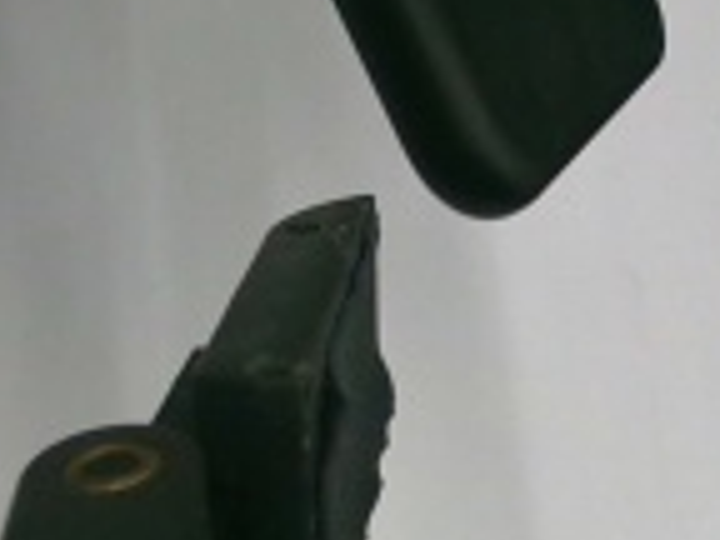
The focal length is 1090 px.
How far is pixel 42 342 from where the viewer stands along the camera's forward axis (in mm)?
194

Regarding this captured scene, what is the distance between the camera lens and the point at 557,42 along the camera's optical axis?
140 millimetres

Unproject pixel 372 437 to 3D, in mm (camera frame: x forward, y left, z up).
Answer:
(87, -1, -13)

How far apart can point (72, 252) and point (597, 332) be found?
0.168 metres

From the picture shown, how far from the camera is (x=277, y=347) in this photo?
7.5 centimetres

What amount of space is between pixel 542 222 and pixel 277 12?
0.102m

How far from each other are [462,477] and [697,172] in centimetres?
18.0

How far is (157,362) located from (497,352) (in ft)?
0.336

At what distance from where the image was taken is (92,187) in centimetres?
20.8

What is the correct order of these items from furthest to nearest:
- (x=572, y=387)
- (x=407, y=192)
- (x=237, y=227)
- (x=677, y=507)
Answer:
(x=677, y=507)
(x=572, y=387)
(x=407, y=192)
(x=237, y=227)

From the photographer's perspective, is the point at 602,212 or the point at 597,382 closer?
the point at 597,382

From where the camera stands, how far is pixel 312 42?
0.843ft

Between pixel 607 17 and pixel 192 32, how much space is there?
0.106 meters

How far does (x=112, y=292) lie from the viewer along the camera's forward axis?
206 mm

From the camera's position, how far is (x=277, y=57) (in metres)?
0.247

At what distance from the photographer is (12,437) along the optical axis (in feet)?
0.614

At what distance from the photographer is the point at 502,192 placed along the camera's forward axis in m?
0.126

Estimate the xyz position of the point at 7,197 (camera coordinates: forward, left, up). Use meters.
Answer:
(0.195, 0.060, 0.013)

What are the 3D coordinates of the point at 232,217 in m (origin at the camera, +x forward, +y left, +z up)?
(0.229, 0.026, 0.011)

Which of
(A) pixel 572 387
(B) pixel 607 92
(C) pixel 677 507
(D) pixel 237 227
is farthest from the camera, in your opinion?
(C) pixel 677 507

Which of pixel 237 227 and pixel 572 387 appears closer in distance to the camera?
pixel 237 227

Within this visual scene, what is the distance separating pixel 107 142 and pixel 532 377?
13.3 centimetres
